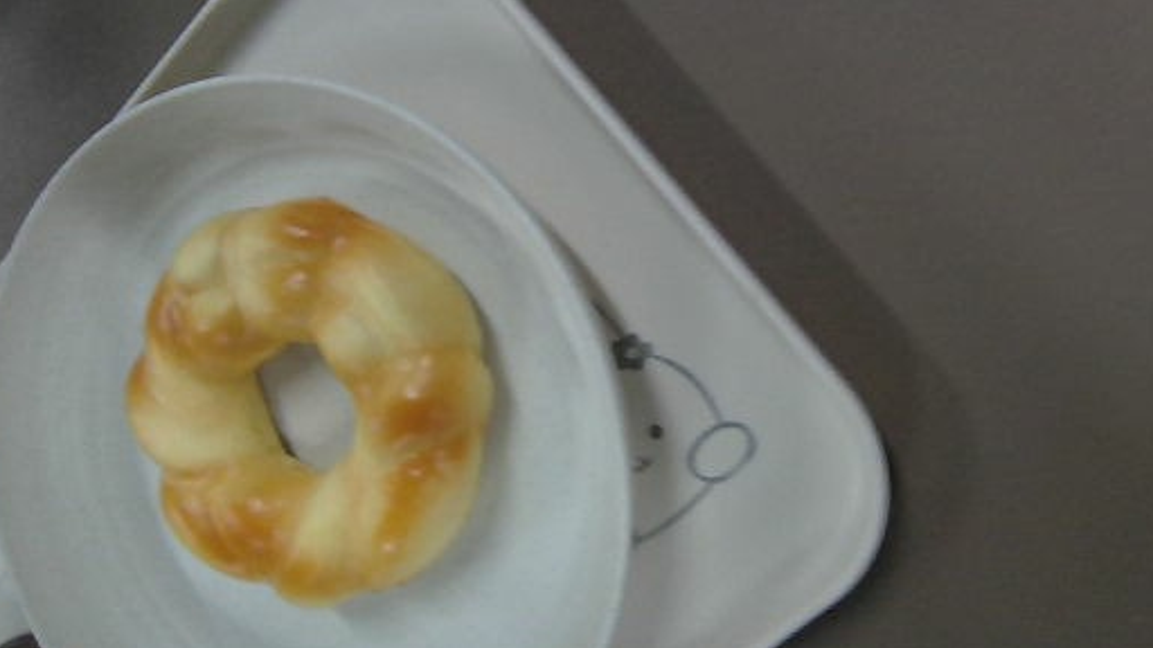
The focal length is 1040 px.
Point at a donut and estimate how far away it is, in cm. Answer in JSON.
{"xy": [262, 280], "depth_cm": 26.2}
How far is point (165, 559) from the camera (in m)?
0.305
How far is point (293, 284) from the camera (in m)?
0.261
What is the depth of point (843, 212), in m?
0.242
